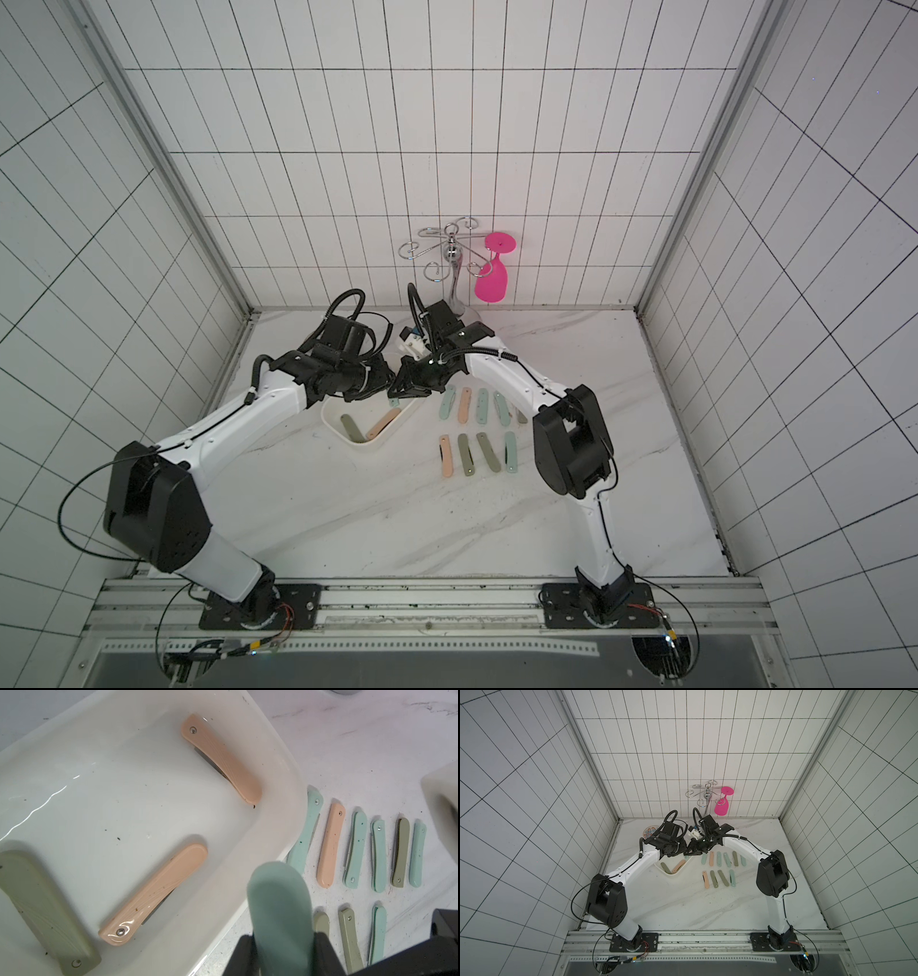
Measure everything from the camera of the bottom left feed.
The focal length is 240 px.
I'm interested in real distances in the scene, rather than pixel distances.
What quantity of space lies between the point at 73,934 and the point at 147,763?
132 mm

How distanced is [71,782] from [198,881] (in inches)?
4.98

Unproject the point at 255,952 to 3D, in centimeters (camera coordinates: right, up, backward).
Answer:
(1.0, -4.0, -9.2)

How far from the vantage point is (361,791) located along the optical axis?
1.036ft

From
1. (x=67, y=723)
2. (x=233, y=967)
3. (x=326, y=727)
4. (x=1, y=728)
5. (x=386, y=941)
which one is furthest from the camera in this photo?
(x=386, y=941)

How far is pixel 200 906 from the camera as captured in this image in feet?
0.782

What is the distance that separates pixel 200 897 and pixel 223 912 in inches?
1.92

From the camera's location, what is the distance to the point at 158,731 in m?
0.220

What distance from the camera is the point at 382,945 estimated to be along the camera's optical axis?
0.344m

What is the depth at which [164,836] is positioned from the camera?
0.232m

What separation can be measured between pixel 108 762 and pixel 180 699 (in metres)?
0.081

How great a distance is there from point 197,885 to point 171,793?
0.084 metres

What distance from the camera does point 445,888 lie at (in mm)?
408

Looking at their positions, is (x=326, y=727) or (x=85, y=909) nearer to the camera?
(x=85, y=909)

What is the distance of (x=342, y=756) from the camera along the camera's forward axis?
0.298 metres

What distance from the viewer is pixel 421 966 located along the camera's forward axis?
0.091 metres

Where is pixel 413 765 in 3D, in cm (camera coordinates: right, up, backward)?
(30.9, 10.5, -35.3)

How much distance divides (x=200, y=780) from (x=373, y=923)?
31.2 cm

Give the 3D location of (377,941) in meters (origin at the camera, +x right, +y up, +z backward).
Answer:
(0.217, -0.148, -0.340)

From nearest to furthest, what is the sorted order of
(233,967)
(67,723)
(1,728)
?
(233,967)
(67,723)
(1,728)

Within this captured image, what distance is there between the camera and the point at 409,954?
0.320 feet

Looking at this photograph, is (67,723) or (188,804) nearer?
(67,723)
